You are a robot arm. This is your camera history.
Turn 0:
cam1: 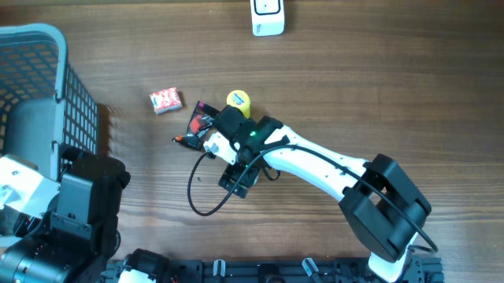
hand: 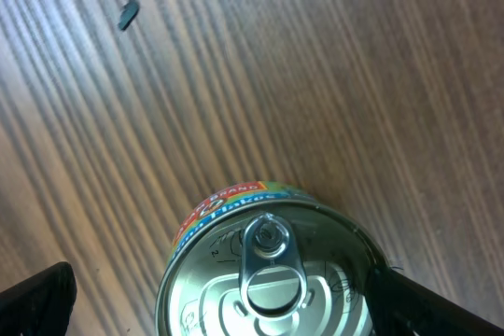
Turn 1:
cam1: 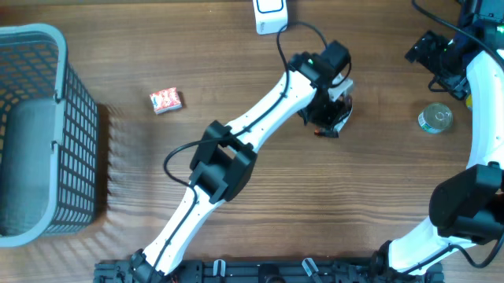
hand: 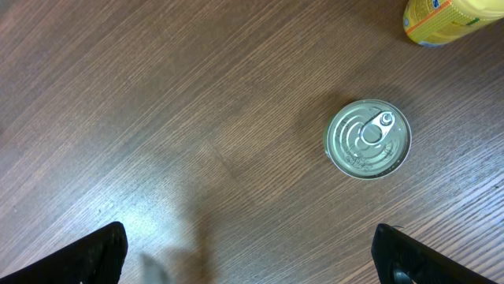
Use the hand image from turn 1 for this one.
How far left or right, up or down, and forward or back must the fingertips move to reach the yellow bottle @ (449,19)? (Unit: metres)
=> 0.150 right, 0.076 up, 0.142 forward
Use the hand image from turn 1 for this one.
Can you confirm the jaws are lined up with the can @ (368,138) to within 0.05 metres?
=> no
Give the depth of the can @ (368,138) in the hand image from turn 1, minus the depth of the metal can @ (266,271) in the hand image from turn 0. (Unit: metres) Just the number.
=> 0.151
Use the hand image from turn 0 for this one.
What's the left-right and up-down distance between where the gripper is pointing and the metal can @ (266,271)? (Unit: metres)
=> 0.014 right, 0.006 up
